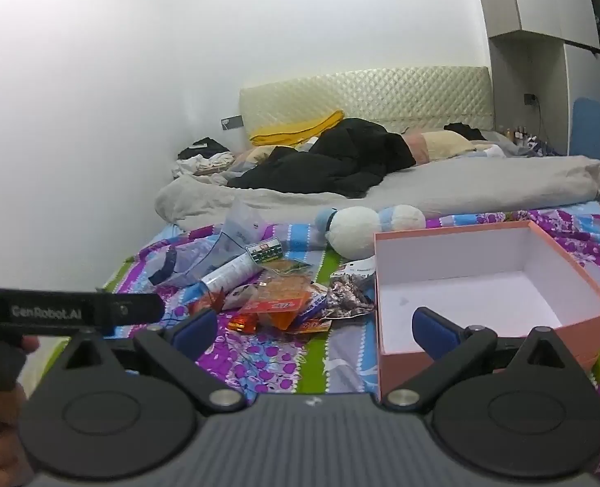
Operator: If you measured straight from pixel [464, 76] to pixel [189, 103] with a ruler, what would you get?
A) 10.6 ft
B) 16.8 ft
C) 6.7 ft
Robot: C
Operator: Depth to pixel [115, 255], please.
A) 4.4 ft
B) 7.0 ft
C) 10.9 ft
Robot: A
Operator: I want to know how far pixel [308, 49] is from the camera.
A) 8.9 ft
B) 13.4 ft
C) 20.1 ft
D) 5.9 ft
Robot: D
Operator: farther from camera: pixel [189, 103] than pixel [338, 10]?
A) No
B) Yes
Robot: B
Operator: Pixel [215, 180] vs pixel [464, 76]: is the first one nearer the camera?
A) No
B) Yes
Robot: B
